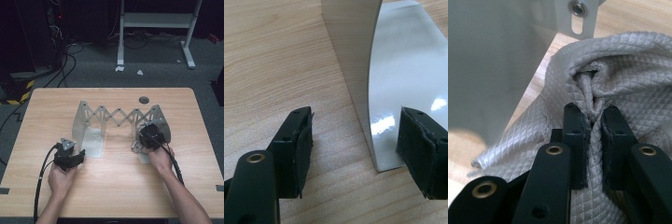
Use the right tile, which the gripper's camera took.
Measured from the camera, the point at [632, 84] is 4 inches away.
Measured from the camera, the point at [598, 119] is 4 inches away.
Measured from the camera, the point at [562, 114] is 4 inches away.
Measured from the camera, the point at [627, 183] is 3 inches away.
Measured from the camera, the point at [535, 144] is 4 inches away.
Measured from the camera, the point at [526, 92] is 5 inches away.
